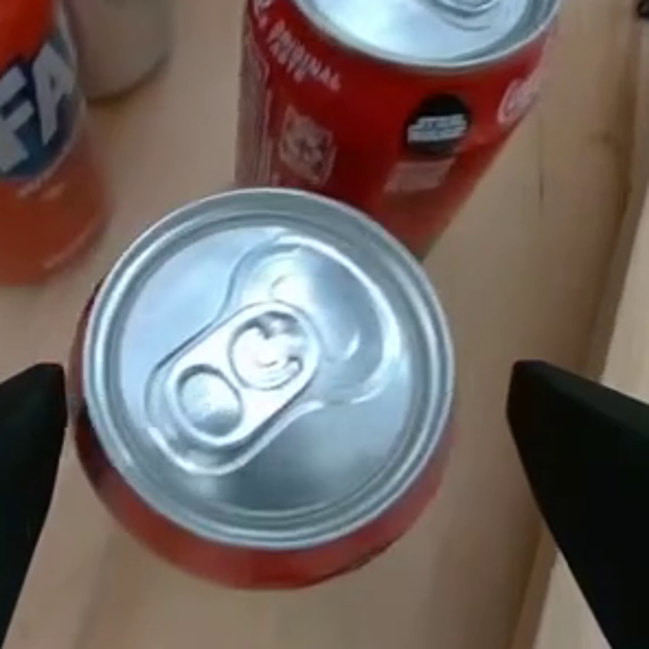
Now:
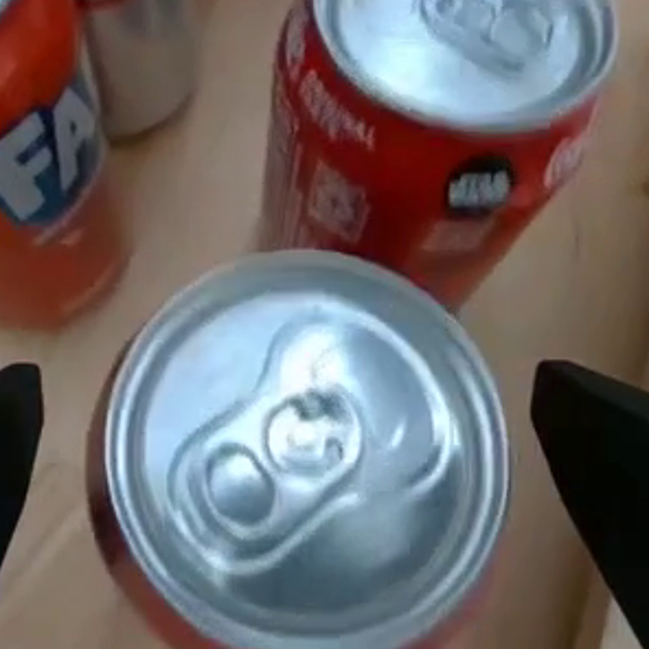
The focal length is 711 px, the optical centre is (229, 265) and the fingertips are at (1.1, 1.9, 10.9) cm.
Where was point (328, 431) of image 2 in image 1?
[289, 348]
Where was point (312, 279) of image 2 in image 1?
[274, 212]
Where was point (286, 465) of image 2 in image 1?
[251, 381]
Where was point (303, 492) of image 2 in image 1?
[267, 403]
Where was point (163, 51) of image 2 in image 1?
[137, 11]
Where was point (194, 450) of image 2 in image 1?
[166, 372]
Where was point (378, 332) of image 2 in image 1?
[333, 257]
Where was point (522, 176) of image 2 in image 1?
[478, 115]
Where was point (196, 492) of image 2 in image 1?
[170, 409]
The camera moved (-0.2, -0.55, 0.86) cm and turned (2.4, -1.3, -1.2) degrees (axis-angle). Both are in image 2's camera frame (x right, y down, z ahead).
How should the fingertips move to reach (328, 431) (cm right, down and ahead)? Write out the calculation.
Match in image 1: (289, 348)
Lens distortion: small
Corrected for the turn = (289, 348) rotated by (-2.4, 1.3, 1.2) degrees = (304, 380)
Disparity in y = 380 - 431 = -51 px
Pixels from centre = 380 - 265 = 115 px
Depth = (focal length × move down - pixels from centre × move ahead) / disparity = (711 × (-0.55) - 115 × 0.86) / (-51) = (-391.05 - 98.9) / (-51) = -489.95 / (-51) = 9.6 cm
Right of the camera = (x - centre x) × depth / focal length = (328 - 229) × 9.6 / 711 = 1.3 cm
Down from the camera = (y - centre y) × depth / focal length = (431 - 265) × 9.6 / 711 = 2.2 cm
From the fingertips = (right, down, depth) - fingertips = (1.3, 2.2, 9.6) - (1.1, 1.9, 10.9) = (0.2, 0.3, -1.3) cm
Between the fingers? yes
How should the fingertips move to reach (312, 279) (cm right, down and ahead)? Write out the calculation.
Match in image 1: (274, 212)
Lens distortion: small
Corrected for the turn = (274, 212) rotated by (-2.4, 1.3, 1.2) degrees = (291, 243)
Disparity in y = 243 - 279 = -36 px
Pixels from centre = 243 - 265 = -22 px
Depth = (focal length × move down - pixels from centre × move ahead) / disparity = (711 × (-0.55) - (-22) × 0.86) / (-36) = (-391.05 - (-18.92)) / (-36) = -372.13 / (-36) = 10.3 cm
Right of the camera = (x - centre x) × depth / focal length = (312 - 229) × 10.3 / 711 = 1.2 cm
Down from the camera = (y - centre y) × depth / focal length = (279 - 265) × 10.3 / 711 = 0.2 cm
From the fingertips = (right, down, depth) - fingertips = (1.2, 0.2, 10.3) - (1.1, 1.9, 10.9) = (0.1, -1.7, -0.6) cm
Between the fingers? maybe
